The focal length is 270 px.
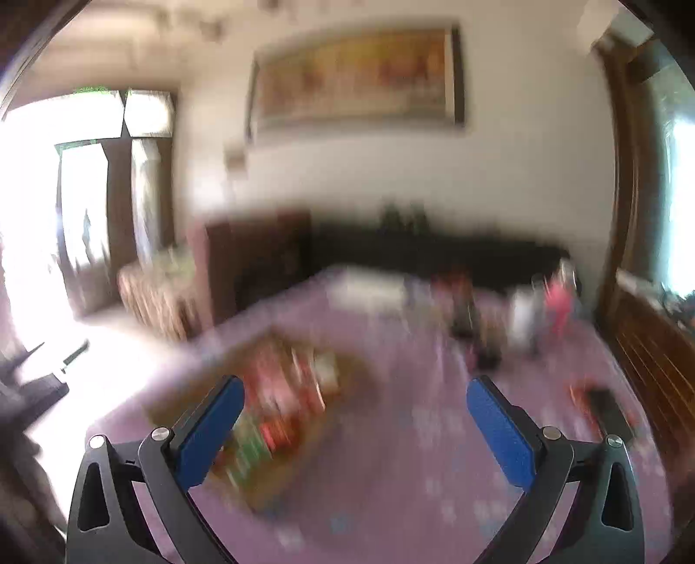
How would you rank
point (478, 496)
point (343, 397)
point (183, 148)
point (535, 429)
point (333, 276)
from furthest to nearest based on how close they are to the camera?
point (183, 148)
point (333, 276)
point (343, 397)
point (478, 496)
point (535, 429)

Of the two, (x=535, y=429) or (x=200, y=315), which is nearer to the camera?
(x=535, y=429)

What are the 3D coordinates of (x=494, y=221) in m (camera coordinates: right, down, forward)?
(0.941, -0.521, 1.577)

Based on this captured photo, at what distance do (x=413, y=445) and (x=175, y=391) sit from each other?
1.089 feet

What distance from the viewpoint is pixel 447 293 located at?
2.427ft

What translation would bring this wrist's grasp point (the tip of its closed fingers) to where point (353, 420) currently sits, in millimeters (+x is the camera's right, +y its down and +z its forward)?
(-2, 125, 200)

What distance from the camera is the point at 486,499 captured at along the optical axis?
20.7 cm

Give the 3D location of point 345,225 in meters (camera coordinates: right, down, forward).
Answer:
(-0.063, -0.494, 1.767)

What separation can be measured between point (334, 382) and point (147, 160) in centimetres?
345.7

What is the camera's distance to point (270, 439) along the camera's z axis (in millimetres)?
267

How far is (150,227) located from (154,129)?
124.9cm

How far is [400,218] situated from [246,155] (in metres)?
1.616

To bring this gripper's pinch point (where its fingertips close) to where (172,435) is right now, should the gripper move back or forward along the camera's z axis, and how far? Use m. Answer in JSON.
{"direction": "back", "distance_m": 0.067}

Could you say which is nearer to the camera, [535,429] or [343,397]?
[535,429]

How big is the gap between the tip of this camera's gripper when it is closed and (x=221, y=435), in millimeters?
71

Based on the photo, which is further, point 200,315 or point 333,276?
point 200,315

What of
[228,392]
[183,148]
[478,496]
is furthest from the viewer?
[183,148]

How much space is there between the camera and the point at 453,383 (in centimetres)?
39.9

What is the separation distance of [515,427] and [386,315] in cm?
55.4

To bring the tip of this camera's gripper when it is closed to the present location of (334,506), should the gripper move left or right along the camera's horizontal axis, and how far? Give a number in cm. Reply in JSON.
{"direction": "left", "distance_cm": 2.1}

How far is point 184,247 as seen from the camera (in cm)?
238.4

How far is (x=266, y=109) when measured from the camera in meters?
1.887

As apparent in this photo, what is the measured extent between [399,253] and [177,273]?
1.773 meters

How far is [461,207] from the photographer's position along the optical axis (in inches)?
64.40

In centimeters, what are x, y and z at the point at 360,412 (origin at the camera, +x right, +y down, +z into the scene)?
(0.9, 15.6, 34.4)

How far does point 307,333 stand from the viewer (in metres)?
0.521

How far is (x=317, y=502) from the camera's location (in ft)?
0.703
